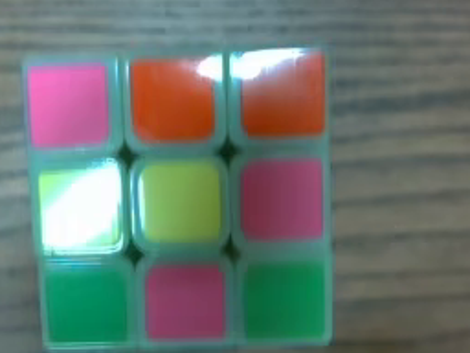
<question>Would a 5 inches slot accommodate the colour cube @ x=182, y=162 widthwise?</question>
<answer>Yes.</answer>
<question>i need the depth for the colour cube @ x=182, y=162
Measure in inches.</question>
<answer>From the viewpoint of this photo, the colour cube @ x=182, y=162 is 4.2 inches away.</answer>
